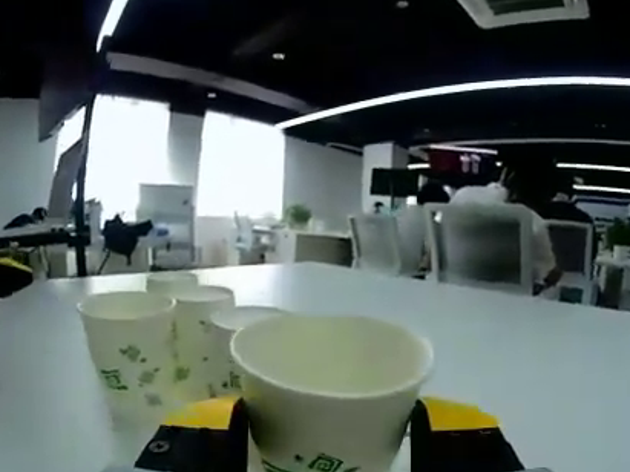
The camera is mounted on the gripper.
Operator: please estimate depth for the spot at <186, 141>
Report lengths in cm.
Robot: 480.8 centimetres
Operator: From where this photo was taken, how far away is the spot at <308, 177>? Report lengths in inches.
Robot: 247.2 inches
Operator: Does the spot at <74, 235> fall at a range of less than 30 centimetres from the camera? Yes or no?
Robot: No
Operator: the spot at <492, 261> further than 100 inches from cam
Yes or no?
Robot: No
